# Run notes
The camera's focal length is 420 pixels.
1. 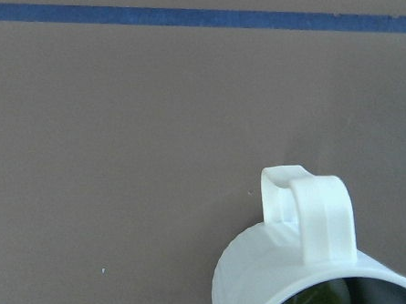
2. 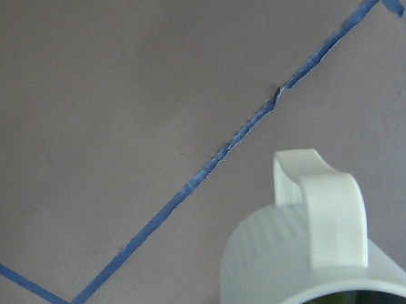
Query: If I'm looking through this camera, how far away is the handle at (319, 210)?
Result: 161 millimetres
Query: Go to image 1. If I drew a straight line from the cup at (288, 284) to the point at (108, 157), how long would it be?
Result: 127 millimetres
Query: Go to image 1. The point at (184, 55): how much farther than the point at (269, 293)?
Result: 88 millimetres
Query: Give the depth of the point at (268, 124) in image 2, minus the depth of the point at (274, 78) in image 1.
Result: 126 millimetres
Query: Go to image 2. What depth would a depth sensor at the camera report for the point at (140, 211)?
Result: 378 millimetres
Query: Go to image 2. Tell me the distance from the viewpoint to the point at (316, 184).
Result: 164 millimetres
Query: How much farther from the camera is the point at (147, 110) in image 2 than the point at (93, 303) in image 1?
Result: 112 millimetres
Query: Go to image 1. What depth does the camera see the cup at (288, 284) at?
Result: 145 millimetres
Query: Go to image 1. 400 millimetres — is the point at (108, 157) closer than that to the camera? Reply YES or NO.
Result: YES
